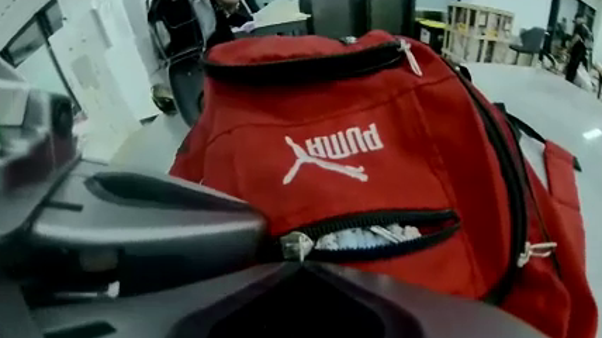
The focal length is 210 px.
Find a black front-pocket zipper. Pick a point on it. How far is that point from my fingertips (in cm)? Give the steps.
Where the fingertips would meet: pixel (289, 258), depth ≈ 10.7 cm
Black front-pocket zipper: pixel (432, 227), depth ≈ 12.2 cm
Forward = object depth - fingertip depth = 12.2 - 10.7 = 1.5 cm
Right of the fingertips ≈ 9.1 cm
Down from the fingertips ≈ -0.8 cm
Distance = sqrt(forward^2 + right^2 + down^2) = sqrt(1.5^2 + 9.1^2 + (-0.8)^2) = 9.3 cm
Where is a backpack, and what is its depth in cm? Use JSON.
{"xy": [179, 10], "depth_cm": 80.7}
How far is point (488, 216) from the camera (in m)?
0.110
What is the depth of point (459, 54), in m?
1.902
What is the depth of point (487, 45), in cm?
162.7
